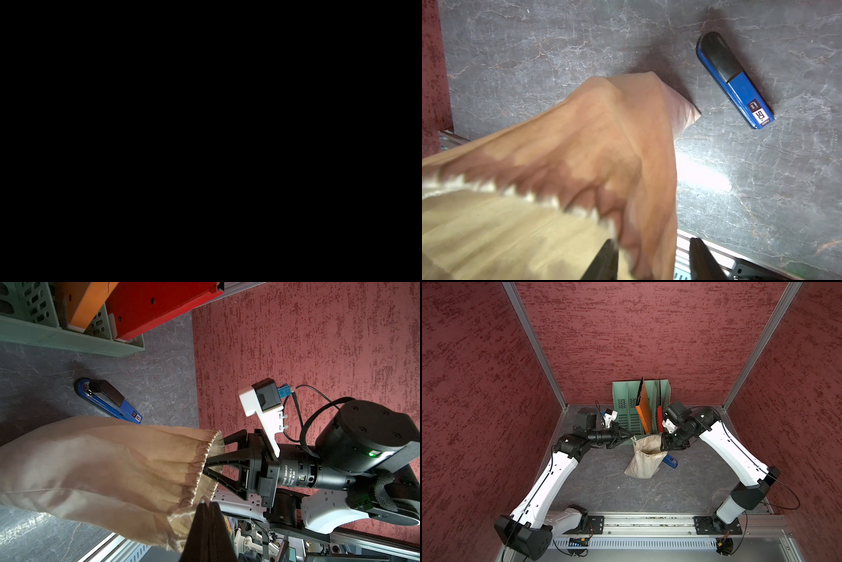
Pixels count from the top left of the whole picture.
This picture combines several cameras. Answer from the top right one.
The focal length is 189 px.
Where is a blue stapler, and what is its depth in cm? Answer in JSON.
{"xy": [734, 79], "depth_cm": 25.0}
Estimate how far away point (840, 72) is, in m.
0.256
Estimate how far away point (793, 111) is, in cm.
28.3
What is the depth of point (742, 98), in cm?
25.9
